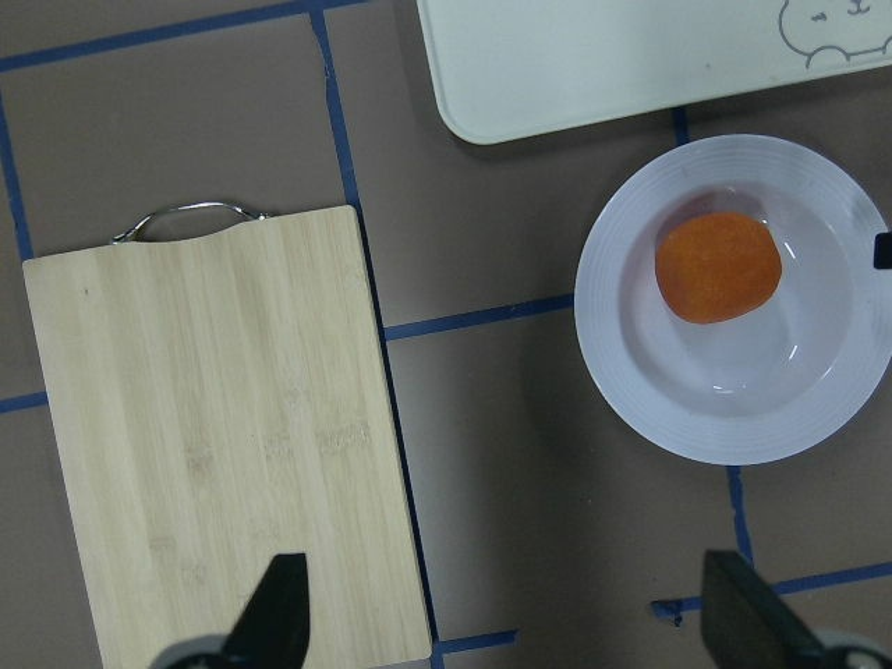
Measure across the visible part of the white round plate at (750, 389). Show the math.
Physical size ≈ 22.2 cm
Edge pixels: (733, 135), (733, 463)
Size in pixels = 463 − 135 = 328 px
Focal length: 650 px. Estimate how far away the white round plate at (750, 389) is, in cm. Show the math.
Depth = focal length × physical size ÷ size in pixels = 650 × 22.2 ÷ 328 = 44.0 cm
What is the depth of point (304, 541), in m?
0.471
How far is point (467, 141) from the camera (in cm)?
46.3
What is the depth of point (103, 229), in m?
0.469
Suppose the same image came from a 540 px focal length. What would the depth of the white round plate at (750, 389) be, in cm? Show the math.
Depth = focal length × physical size ÷ size in pixels = 540 × 22.2 ÷ 328 = 36.5 cm
